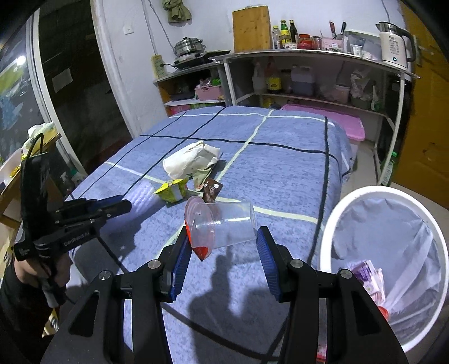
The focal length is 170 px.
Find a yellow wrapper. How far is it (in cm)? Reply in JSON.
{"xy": [173, 190], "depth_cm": 22.5}
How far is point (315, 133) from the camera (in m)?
0.303
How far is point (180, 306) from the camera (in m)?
0.132
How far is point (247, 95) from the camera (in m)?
1.050
